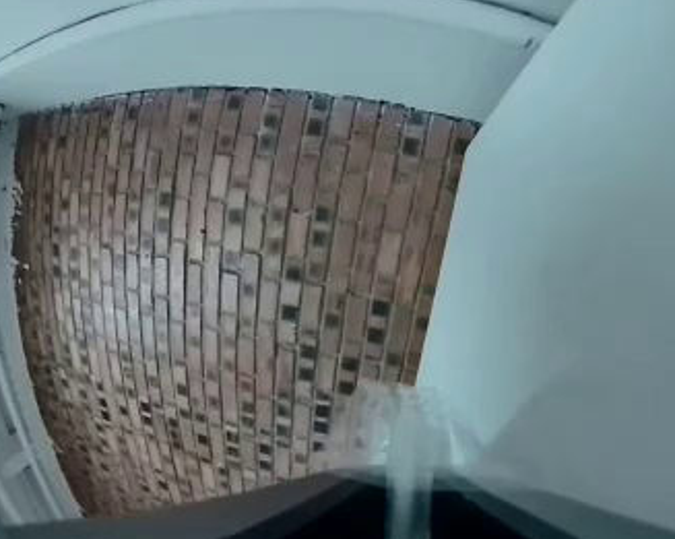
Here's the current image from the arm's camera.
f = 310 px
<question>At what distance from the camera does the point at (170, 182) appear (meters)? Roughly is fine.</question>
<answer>0.90 m.</answer>
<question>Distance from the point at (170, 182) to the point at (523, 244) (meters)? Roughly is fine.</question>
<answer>0.95 m.</answer>
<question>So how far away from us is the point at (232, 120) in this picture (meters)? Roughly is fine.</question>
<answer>0.83 m.</answer>
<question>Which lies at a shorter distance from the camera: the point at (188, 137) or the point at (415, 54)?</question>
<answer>The point at (415, 54).</answer>
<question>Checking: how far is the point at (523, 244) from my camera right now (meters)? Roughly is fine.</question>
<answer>0.24 m.</answer>
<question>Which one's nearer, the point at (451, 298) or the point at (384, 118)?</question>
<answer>The point at (451, 298).</answer>
